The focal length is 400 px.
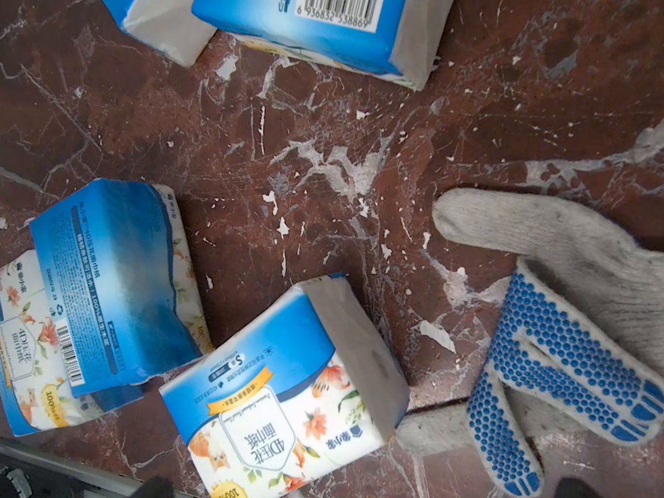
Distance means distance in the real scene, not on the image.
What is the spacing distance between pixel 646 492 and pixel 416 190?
20.8 centimetres

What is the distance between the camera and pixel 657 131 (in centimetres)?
20.1

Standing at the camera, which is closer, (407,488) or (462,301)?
(462,301)

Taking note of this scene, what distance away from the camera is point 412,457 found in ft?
0.88

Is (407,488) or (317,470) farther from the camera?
(407,488)

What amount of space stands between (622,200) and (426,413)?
165mm

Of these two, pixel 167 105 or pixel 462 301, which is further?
pixel 167 105

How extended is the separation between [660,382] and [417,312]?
0.437 feet

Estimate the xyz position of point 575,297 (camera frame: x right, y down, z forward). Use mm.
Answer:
(132, 25, 209)

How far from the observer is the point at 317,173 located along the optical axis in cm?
29.2

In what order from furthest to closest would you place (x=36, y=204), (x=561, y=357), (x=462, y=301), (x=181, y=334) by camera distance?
(x=36, y=204) > (x=181, y=334) > (x=462, y=301) > (x=561, y=357)

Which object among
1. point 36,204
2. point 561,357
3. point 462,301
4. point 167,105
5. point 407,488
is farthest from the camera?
point 36,204

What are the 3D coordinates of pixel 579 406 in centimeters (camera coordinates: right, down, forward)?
(13.8, 8.2, 21.2)

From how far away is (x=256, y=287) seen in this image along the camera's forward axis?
322 millimetres

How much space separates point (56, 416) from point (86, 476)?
0.15 m

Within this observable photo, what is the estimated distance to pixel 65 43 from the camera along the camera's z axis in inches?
15.94

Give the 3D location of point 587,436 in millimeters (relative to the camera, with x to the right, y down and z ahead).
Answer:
(148, 102, 220)

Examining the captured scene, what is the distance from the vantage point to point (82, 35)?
394mm

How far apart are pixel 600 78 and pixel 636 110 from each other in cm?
2.4

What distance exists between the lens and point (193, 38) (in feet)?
1.02

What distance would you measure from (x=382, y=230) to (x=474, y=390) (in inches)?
4.37

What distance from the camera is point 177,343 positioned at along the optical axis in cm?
30.1

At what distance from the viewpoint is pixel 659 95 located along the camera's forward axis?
0.656 ft
